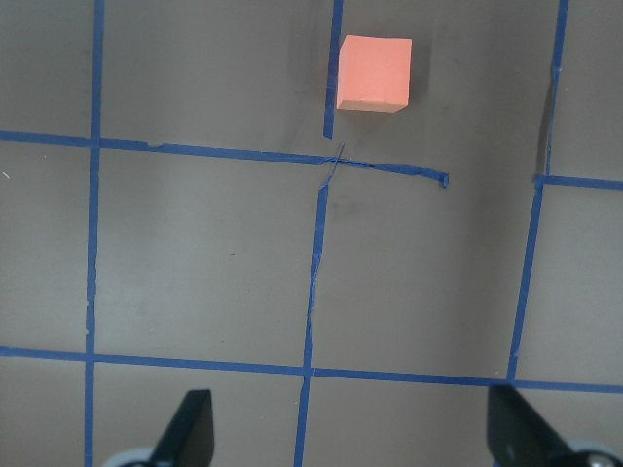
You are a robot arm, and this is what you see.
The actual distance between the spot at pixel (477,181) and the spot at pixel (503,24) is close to 0.165 meters.
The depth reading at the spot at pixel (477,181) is 0.495 meters.
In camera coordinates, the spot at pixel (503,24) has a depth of 0.473 meters.
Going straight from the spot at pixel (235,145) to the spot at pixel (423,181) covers 0.208 meters.
